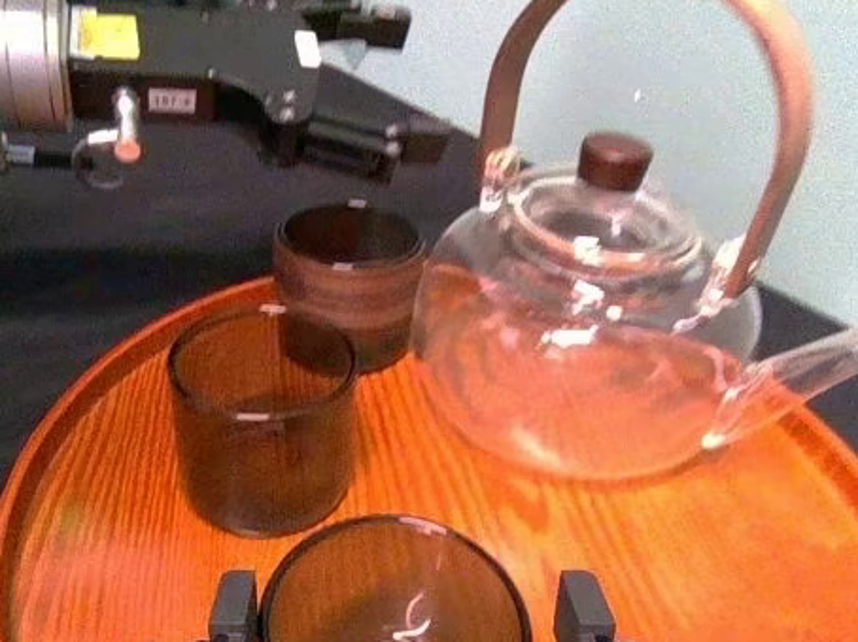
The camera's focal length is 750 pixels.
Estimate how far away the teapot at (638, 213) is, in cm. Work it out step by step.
Real size: about 14.0 cm
Endpoints: (426, 267), (798, 173)
Size in the image = sqrt((798 - 426)^2 + (267 - 173)^2) = 384 px
Depth = focal length * real size / size in the image = 750 * 14.0 / 384 = 27.3 cm
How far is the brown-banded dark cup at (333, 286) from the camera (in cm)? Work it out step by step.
Real size: about 6.2 cm
Endpoints: (278, 286), (416, 286)
Size in the image = 416 - 278 = 138 px
Depth = focal length * real size / size in the image = 750 * 6.2 / 138 = 33.7 cm
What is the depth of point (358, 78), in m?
0.776
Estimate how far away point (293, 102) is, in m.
0.288
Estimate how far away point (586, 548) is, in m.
0.276
